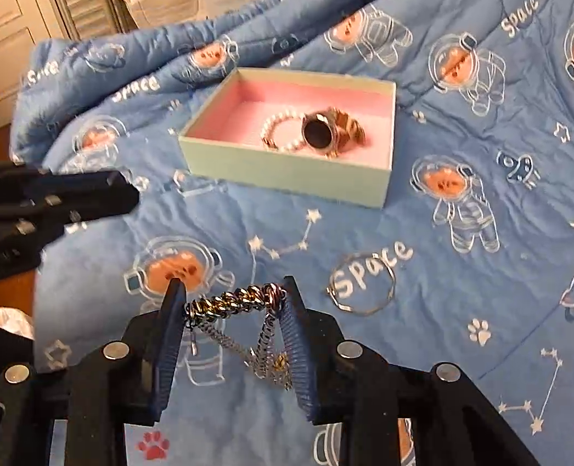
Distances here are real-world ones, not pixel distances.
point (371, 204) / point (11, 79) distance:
2425 millimeters
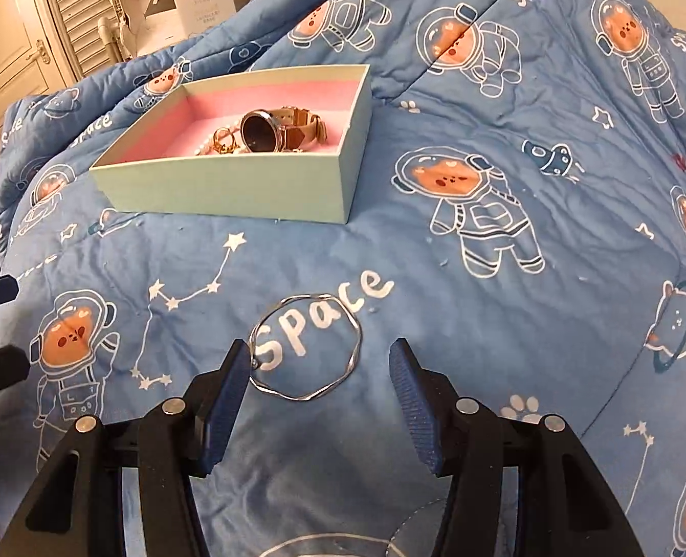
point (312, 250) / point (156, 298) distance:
93 millimeters
